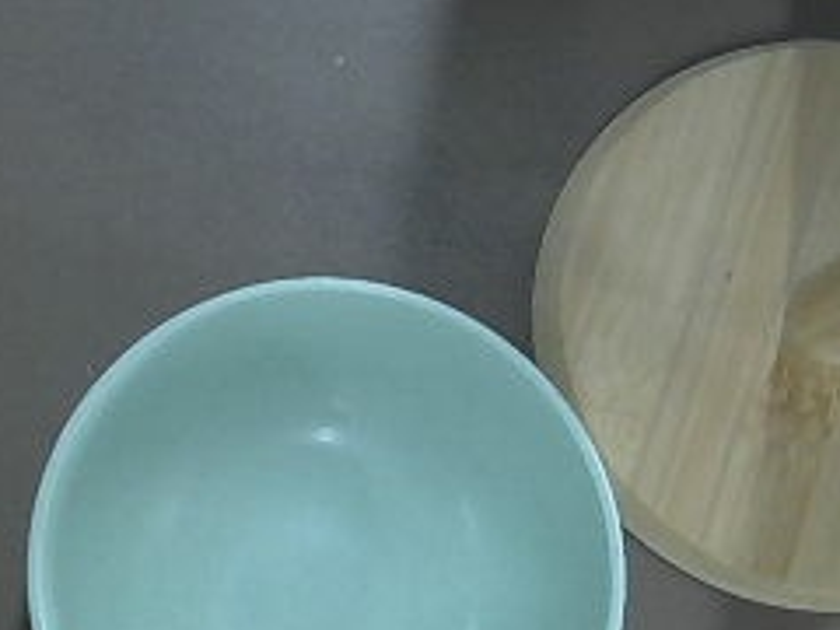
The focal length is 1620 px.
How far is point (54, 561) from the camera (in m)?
0.37
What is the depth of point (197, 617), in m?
0.41
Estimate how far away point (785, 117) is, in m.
0.43
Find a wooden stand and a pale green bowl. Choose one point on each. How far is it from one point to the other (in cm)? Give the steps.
Wooden stand: pixel (834, 278), depth ≈ 38.8 cm
Pale green bowl: pixel (327, 565), depth ≈ 41.3 cm
Gap across the image ≈ 13.9 cm
Depth gap = 41.3 - 38.8 = 2.5 cm
Total distance = √(gap across the image² + depth gap²) = √(13.9² + 2.5²) = 14.1 cm
